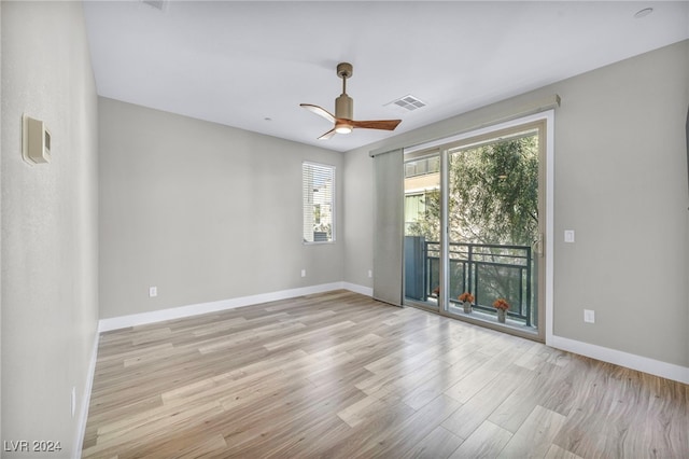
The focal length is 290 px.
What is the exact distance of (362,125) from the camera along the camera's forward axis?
2.78 metres

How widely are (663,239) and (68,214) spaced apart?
420 cm

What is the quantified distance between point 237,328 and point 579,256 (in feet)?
12.4

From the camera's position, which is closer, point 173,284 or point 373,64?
point 373,64

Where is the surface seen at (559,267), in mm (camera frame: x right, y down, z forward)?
(2198, 391, 2928)

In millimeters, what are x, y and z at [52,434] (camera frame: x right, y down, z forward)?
(-1089, 764, 1065)

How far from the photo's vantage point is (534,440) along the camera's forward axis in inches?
66.6

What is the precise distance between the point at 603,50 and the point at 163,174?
187 inches

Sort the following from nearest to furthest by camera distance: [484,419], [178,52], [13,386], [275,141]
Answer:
[13,386] < [484,419] < [178,52] < [275,141]

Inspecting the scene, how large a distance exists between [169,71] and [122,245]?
2.05 metres

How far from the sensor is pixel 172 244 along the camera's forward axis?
3744 mm

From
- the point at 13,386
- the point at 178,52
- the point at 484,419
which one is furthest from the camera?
the point at 178,52

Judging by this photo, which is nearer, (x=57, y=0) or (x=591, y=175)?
(x=57, y=0)

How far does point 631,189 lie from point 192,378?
4.12 metres

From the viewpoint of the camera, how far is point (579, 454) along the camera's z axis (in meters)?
1.59

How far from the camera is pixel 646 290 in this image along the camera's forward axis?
2453mm

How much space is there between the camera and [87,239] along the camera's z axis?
7.41 ft

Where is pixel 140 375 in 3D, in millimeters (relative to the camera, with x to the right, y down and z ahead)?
(-1717, 1228, 2408)

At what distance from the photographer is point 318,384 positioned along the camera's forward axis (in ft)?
7.49

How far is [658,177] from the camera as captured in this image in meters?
2.40

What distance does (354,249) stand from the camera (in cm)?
542

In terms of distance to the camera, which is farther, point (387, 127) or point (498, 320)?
point (498, 320)

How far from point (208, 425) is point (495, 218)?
3.59m
